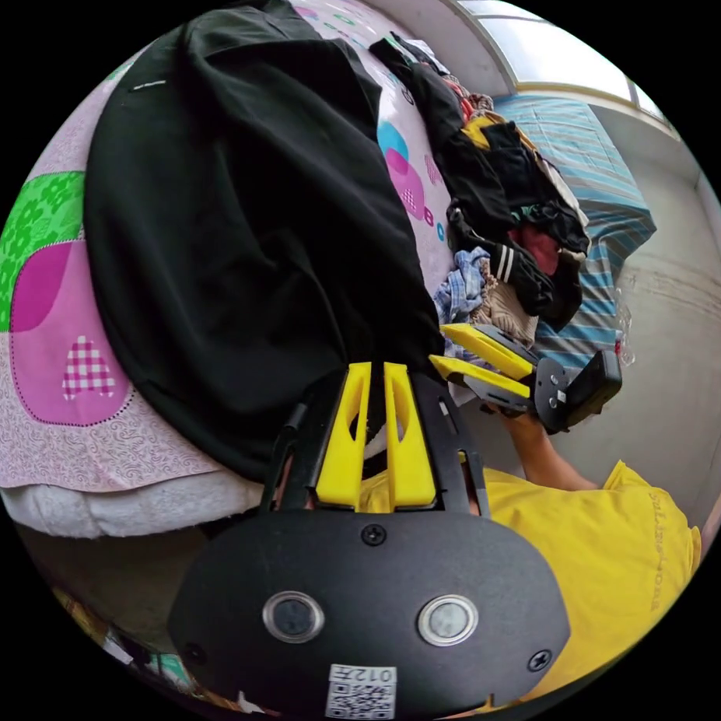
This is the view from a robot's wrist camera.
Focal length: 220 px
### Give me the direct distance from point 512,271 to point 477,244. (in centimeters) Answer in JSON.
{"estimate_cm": 12.6}

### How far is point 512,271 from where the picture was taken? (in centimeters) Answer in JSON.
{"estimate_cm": 50.3}

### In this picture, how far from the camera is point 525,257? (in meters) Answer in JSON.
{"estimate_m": 0.543}

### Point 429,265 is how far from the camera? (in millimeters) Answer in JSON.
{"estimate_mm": 452}

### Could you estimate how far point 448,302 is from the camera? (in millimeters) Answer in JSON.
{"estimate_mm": 476}

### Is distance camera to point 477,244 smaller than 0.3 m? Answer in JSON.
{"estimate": false}

